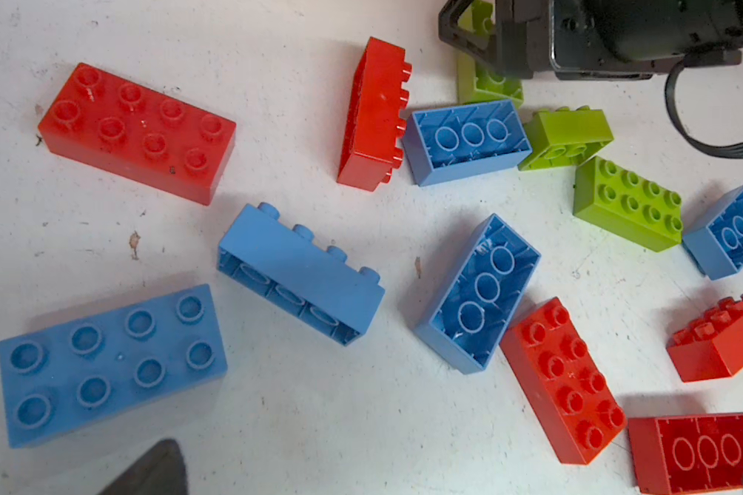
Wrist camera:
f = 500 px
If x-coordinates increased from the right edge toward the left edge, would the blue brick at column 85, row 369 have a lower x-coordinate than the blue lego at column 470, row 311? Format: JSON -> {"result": "no"}
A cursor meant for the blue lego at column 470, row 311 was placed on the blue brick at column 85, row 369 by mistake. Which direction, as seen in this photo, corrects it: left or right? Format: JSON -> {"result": "right"}
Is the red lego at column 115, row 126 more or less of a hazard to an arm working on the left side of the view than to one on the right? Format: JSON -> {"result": "more"}
